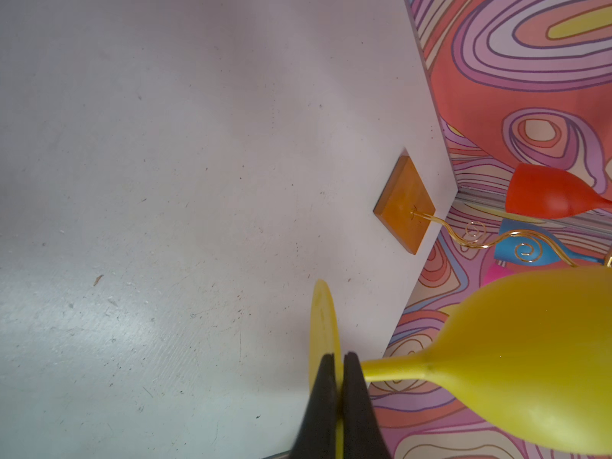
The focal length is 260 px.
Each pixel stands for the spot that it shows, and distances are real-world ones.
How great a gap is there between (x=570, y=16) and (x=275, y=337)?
23.24 inches

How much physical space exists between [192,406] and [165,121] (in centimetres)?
30.6

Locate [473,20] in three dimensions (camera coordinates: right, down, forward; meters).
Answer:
(0.268, -0.312, 0.376)

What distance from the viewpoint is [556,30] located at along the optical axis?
0.326m

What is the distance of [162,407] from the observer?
0.309 meters

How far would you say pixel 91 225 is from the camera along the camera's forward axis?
22.3cm

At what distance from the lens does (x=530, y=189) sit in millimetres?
374

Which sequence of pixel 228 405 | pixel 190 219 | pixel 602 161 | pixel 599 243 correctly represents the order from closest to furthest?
pixel 190 219
pixel 228 405
pixel 602 161
pixel 599 243

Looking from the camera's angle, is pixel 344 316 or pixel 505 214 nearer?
pixel 344 316

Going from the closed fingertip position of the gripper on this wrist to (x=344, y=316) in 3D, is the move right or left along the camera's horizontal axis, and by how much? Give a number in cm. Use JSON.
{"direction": "right", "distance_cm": 7.0}

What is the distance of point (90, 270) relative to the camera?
23.2 centimetres

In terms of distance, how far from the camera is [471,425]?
1.833ft

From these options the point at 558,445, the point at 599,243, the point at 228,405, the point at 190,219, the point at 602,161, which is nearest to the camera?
the point at 558,445

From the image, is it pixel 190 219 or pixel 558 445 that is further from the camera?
pixel 190 219

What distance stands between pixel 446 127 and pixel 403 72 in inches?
9.90

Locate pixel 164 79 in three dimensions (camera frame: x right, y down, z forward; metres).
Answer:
(-0.115, -0.116, 0.225)

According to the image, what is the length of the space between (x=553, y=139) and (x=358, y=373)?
652 millimetres

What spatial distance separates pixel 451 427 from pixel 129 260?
73.0 centimetres

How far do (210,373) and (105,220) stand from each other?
21.1 cm

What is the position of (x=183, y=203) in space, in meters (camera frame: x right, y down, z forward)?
(-0.115, -0.023, 0.261)

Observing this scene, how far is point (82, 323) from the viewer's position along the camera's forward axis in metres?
0.239

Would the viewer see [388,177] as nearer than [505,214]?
Yes

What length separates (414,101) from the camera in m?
0.458

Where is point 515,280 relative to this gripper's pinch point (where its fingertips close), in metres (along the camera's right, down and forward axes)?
(0.086, -0.027, 0.014)

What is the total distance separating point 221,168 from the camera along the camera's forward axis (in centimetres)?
27.4

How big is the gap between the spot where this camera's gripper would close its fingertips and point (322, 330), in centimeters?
2.2

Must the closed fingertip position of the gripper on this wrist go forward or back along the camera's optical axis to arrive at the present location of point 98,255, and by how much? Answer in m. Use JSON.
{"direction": "forward", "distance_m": 0.138}
